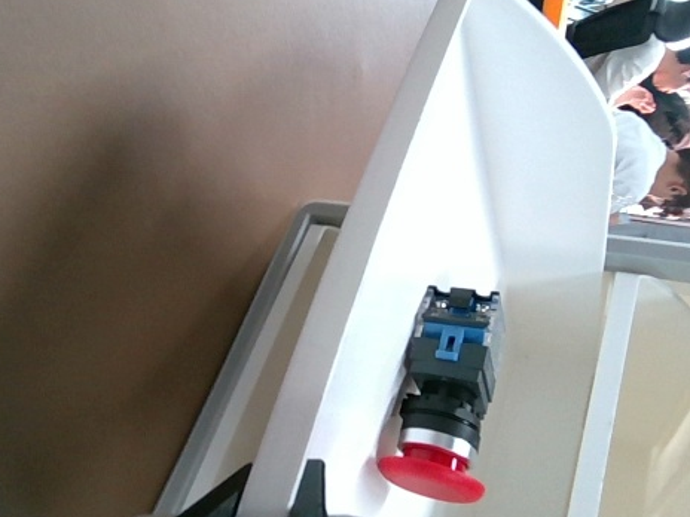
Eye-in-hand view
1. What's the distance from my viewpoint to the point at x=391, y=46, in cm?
Approximately 52.3 centimetres.
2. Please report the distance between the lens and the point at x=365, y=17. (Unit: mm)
Approximately 460 millimetres.
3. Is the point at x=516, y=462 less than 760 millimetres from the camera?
Yes.
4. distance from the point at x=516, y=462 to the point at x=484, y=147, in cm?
Approximately 16.9 centimetres.
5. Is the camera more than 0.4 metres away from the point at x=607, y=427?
No.
